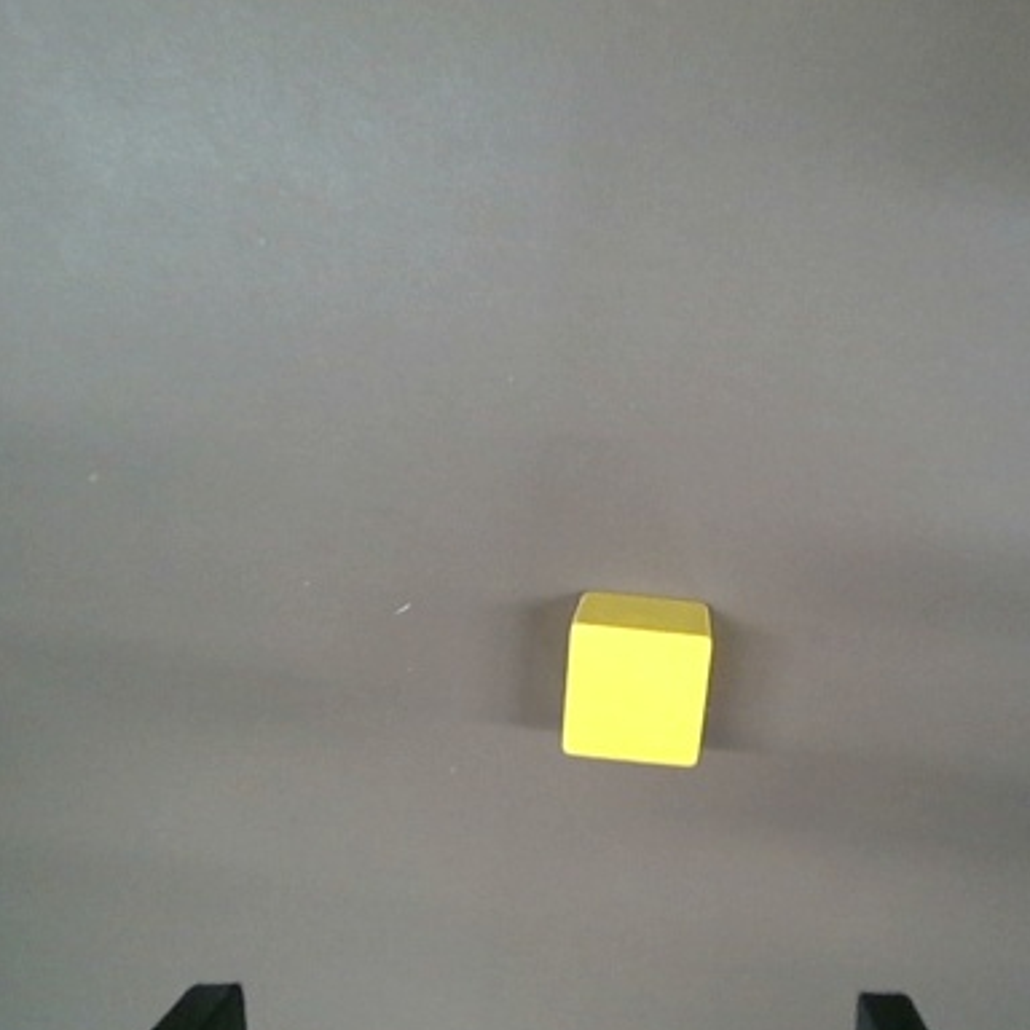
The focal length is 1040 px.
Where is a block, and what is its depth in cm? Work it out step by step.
Position in the image: (642, 682)
Endpoints: (563, 671), (710, 686)
Size in pixels = sqrt((710 - 563)**2 + (686 - 671)**2) = 148 px
True size ~ 5.2 cm
Depth = focal length * true size / size in pixels = 1040 * 5.2 / 148 = 36.5 cm
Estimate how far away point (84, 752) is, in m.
0.44
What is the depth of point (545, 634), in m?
0.41
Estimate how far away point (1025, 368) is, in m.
0.37
